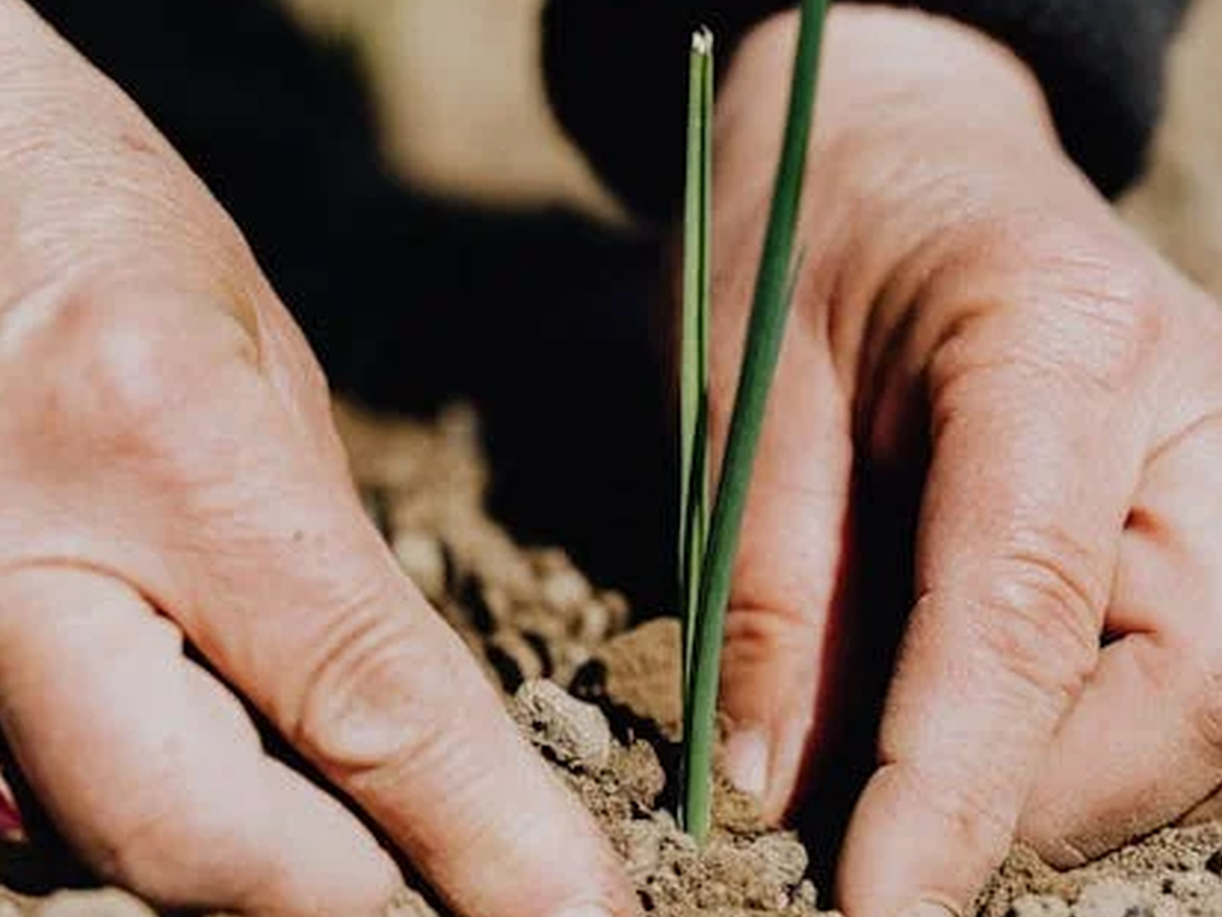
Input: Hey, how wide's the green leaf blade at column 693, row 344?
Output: Looks like 0.4 centimeters.
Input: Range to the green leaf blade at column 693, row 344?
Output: The depth is 40.0 centimeters.
